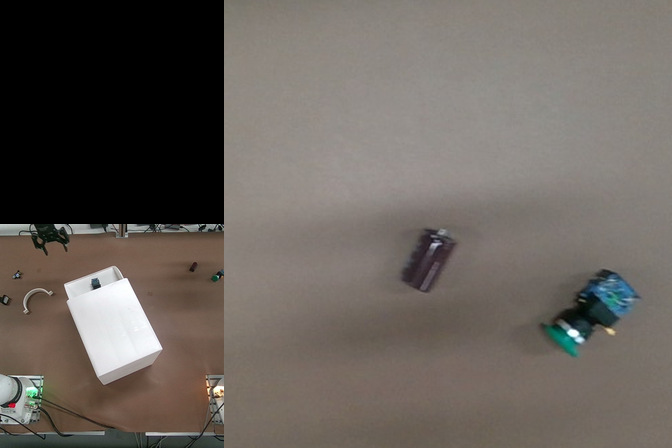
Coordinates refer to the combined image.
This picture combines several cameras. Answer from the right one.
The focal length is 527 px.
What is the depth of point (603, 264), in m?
0.470
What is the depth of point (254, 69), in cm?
45.1
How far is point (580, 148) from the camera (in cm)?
45.0
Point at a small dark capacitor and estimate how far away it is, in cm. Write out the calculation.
Location: (428, 259)
Edge pixels: (412, 288), (444, 229)
Size in the image = sqrt((444 - 412)^2 + (288 - 229)^2) = 67 px
True size ≈ 5.8 cm
Distance from the camera = focal length * true size / size in the image = 527 * 5.8 / 67 = 45.6 cm
